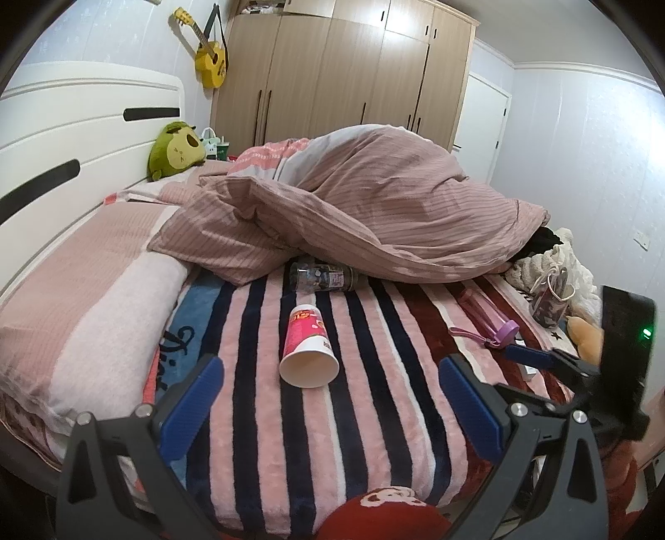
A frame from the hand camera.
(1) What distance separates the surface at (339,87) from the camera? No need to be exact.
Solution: 163cm
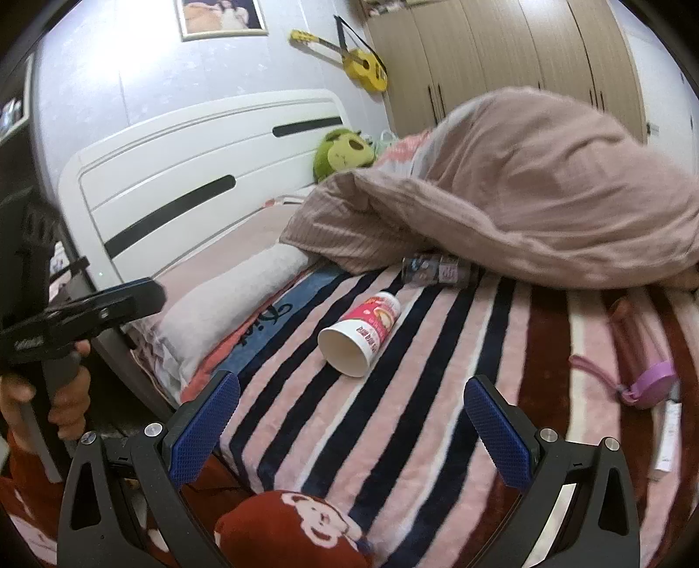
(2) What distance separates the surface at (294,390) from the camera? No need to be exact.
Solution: 36cm
